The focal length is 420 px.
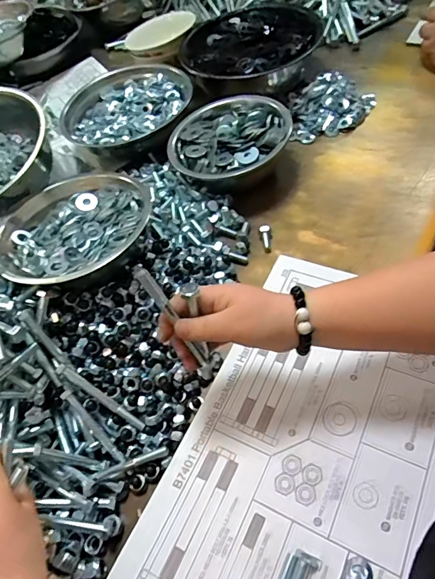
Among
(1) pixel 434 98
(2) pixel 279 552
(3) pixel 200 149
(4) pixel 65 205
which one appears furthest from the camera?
(1) pixel 434 98

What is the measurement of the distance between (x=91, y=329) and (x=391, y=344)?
0.297 m

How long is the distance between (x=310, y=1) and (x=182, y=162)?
0.527 metres

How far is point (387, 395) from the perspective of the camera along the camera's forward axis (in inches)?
15.76

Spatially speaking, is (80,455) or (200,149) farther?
(200,149)

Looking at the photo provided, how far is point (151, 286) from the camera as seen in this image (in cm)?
32.2

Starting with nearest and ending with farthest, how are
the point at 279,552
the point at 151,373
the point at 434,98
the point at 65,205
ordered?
the point at 279,552 → the point at 151,373 → the point at 65,205 → the point at 434,98

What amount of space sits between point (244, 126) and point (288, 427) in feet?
1.374

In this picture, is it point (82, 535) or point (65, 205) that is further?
point (65, 205)

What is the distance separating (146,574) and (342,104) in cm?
69.0

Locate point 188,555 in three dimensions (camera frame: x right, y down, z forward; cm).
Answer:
(-2.5, 22.8, 35.1)

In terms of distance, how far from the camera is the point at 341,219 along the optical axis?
55.6 cm

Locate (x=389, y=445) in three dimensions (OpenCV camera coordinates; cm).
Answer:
(15.5, 14.1, 37.5)

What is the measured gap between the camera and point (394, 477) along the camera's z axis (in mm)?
359

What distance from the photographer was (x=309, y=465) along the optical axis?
14.88 inches

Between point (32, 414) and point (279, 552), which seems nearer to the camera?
point (279, 552)

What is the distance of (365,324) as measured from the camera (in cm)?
32.6

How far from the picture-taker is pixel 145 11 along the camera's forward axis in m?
0.981

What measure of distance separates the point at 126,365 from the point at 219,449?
0.133 m

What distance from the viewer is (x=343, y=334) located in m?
0.334

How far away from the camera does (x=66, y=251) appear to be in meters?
0.455

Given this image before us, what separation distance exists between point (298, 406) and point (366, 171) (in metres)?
0.371

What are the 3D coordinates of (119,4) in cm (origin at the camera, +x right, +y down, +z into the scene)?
(-21.6, -62.5, 93.2)
